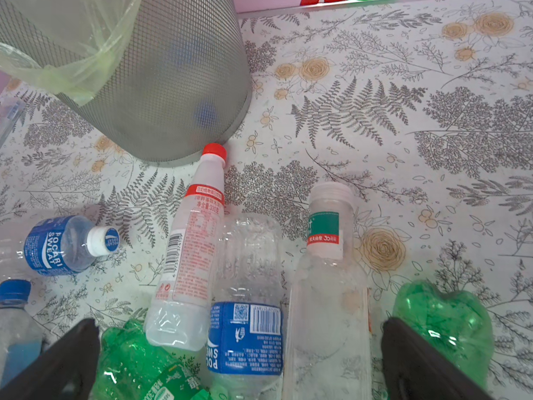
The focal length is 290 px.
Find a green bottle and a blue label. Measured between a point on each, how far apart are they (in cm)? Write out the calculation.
Green bottle: pixel (148, 394), depth ≈ 22.4 cm
Blue label: pixel (243, 334), depth ≈ 22.2 cm
Offset in the image plane ≈ 8.6 cm
Depth offset = 22.4 - 22.2 = 0.2 cm
Distance = √(offset in the image plane² + depth offset²) = √(8.6² + 0.2²) = 8.6 cm
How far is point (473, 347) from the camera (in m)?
0.193
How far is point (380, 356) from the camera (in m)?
0.245
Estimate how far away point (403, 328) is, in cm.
8.5
